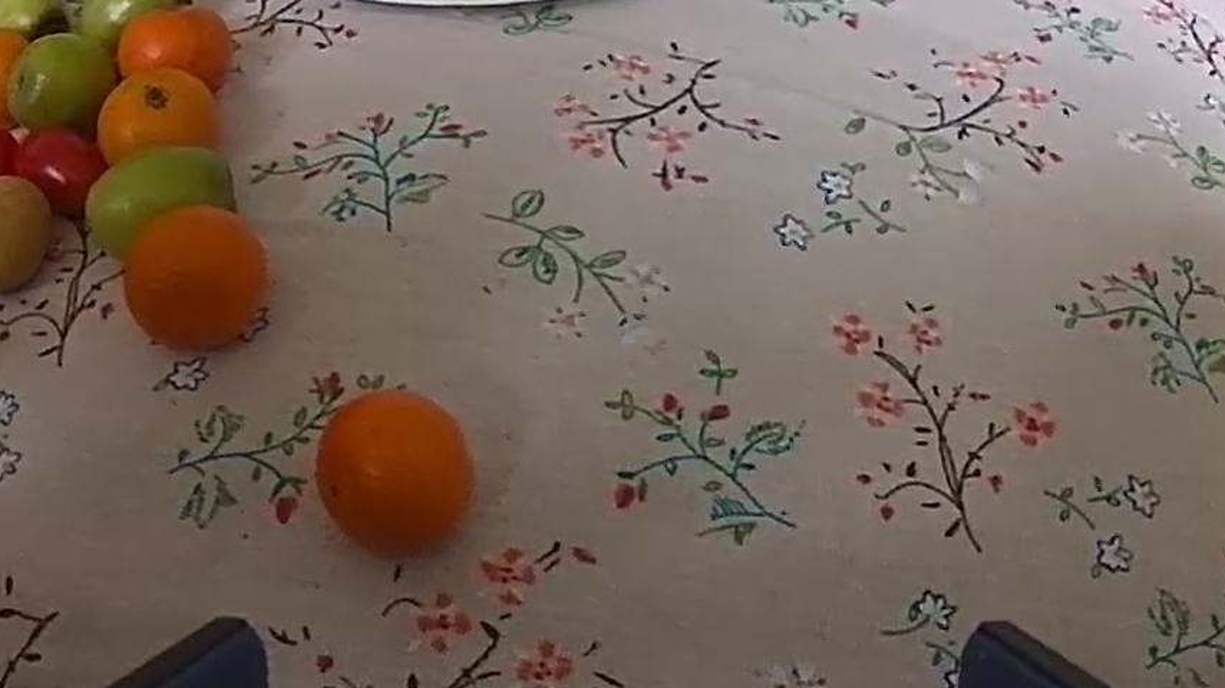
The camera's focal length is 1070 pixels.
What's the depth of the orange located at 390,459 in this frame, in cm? 18.5
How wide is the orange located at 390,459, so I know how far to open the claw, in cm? 2.9
